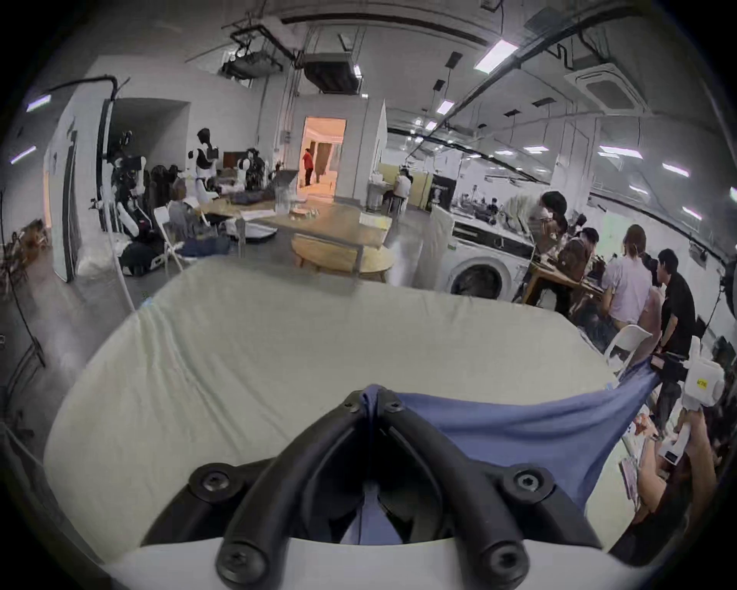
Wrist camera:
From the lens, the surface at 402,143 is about 6.18 m away.
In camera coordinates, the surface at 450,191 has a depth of 6.37 m.
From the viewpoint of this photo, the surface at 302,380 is 0.44 m away.
